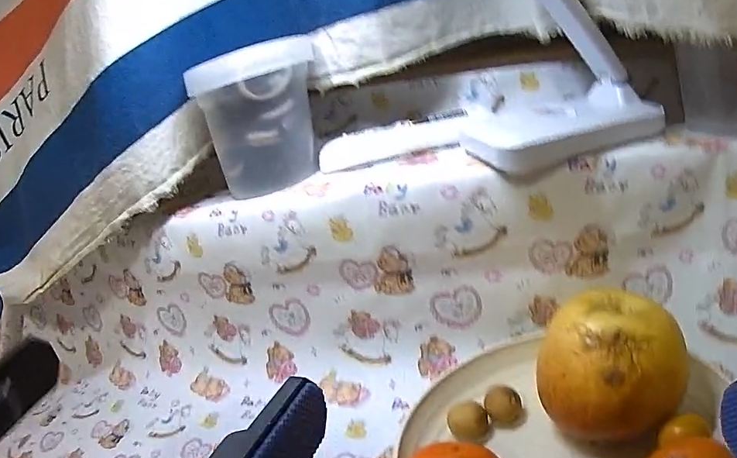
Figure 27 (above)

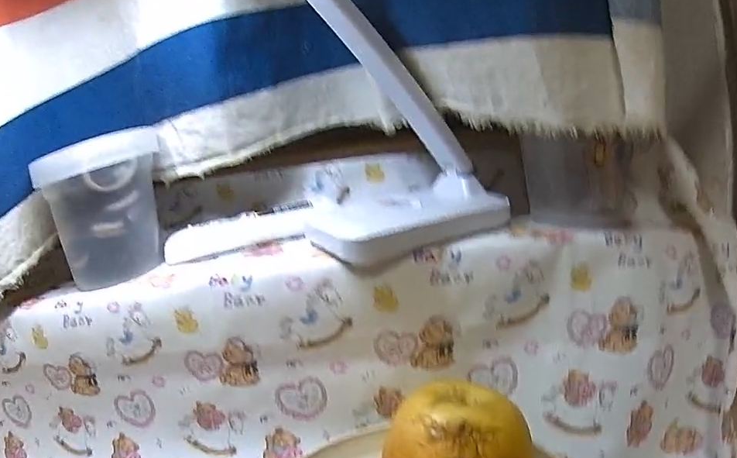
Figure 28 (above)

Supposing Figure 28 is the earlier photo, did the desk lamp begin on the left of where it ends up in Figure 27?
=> yes
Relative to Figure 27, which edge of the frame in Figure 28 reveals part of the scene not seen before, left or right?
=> right
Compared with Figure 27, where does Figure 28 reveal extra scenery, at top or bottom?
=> top
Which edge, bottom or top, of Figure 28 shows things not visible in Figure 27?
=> top
